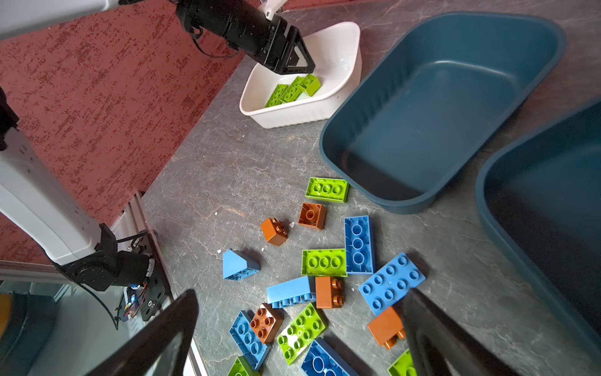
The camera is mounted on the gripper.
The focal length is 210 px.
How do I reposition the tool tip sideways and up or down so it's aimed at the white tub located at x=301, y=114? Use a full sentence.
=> The gripper is lined up with the white tub located at x=301, y=114 once it moves 14 mm to the right and 19 mm up.
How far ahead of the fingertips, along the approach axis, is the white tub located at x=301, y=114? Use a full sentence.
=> The white tub located at x=301, y=114 lies ahead of the gripper tips, along the gripper axis, by 331 mm.
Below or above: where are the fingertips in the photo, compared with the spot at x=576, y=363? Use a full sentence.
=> The fingertips appear above the spot at x=576, y=363 in the photo.
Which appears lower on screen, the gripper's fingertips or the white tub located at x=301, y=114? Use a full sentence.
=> The gripper's fingertips are lower in the frame.
